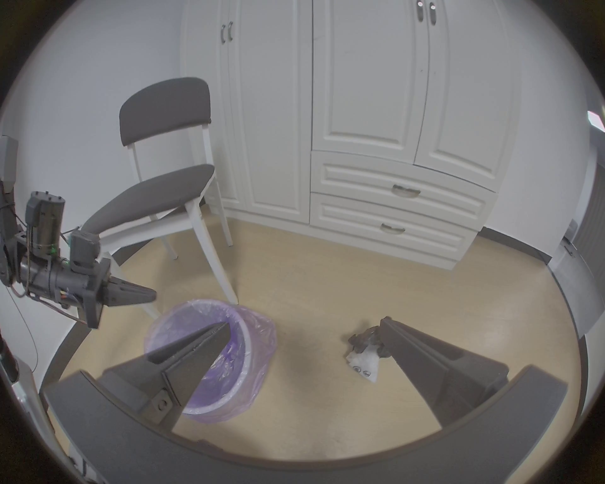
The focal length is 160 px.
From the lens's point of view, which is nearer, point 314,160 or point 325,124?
point 325,124

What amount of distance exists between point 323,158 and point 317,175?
0.077m

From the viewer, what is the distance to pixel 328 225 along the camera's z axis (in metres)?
0.802

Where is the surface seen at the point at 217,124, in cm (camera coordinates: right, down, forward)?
(-43.5, -60.7, 66.6)

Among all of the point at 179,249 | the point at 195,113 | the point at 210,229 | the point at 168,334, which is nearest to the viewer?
the point at 168,334

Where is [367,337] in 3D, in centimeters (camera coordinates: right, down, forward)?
(17.4, 25.1, 37.9)

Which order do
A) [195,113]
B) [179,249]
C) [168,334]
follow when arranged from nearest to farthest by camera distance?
[168,334] → [195,113] → [179,249]

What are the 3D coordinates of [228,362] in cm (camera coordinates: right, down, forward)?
(-17.5, 28.5, 31.5)

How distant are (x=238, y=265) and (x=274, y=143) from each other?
1.890 feet

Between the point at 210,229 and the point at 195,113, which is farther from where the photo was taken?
the point at 210,229

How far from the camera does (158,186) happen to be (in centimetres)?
36.2

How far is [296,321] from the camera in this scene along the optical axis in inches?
20.70

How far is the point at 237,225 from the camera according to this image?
0.994 metres

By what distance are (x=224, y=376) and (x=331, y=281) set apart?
19.65 inches

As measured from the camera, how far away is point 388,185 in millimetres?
572

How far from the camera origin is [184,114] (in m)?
0.415

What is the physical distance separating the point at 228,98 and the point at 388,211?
89.7cm

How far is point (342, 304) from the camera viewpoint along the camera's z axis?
1.889 feet

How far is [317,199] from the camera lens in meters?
0.742

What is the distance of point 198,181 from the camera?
1.150ft

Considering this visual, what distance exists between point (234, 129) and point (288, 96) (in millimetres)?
320

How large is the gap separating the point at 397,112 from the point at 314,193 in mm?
465
